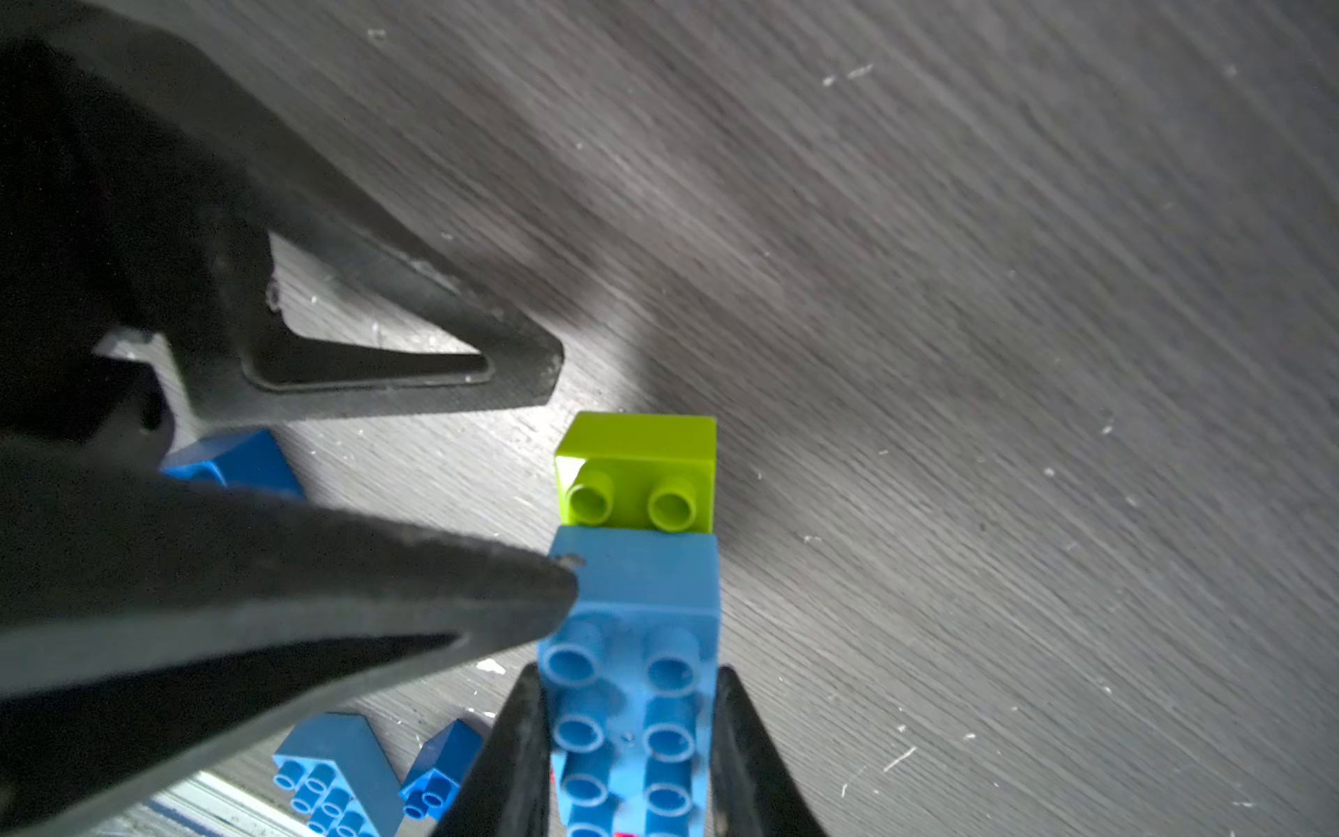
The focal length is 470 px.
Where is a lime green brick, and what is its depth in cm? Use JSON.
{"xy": [634, 463], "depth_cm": 8.3}
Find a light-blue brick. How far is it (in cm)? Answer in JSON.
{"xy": [630, 655], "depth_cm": 7.5}
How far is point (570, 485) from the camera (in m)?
0.09
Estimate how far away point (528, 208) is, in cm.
11.0
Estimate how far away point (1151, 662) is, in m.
0.13
